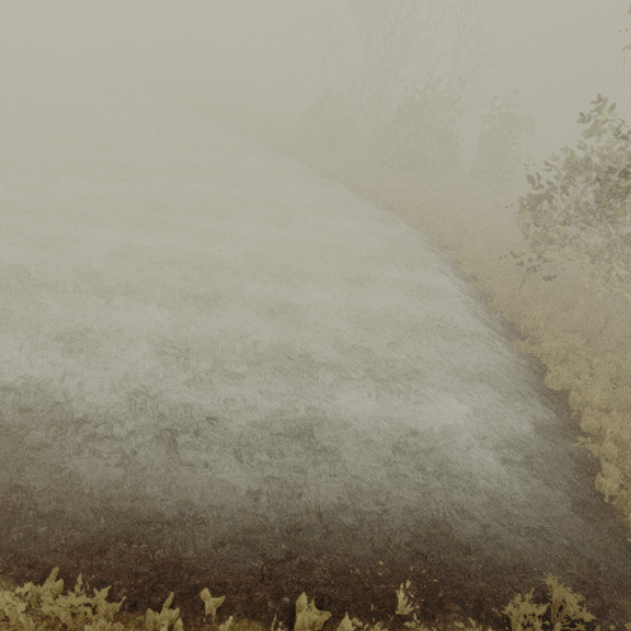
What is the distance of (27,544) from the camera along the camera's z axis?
241 inches

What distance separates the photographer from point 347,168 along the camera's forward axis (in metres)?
26.7

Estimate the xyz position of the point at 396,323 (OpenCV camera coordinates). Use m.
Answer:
(2.21, 0.19, 13.62)

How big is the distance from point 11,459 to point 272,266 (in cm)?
987

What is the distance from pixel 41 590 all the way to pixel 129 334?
19.6ft

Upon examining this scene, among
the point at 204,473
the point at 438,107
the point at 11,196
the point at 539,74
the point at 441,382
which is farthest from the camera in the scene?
the point at 539,74

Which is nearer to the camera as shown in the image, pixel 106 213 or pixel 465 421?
pixel 465 421

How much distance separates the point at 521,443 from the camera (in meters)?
10.0

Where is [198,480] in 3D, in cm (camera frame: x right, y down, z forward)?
(-184, 255, 757)

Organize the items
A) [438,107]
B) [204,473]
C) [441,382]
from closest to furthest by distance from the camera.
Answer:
[204,473] → [441,382] → [438,107]

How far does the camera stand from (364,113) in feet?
97.1

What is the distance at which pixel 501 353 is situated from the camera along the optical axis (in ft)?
42.7

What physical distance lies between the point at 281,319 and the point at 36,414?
623 cm

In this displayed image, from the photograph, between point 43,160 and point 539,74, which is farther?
point 539,74

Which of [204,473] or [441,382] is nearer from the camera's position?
[204,473]

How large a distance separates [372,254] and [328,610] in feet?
43.8

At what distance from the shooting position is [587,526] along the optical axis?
27.7ft

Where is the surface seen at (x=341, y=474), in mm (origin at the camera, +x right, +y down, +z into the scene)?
(420, 2645, 8303)

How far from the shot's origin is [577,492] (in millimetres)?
9058
